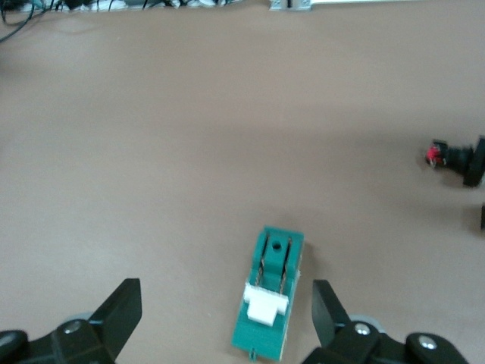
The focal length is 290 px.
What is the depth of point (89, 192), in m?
0.40
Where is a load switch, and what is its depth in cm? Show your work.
Position in the image: (270, 299)
Opposite edges: (245, 289), (293, 300)
Apparent size = sqrt((293 - 245)^2 + (300 - 289)^2) = 49 px
Actual size ≈ 4.4 cm
Distance from the camera = focal length * actual size / apparent size = 290 * 4.4 / 49 = 26.0 cm
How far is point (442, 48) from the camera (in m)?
0.46
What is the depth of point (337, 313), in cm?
11.8
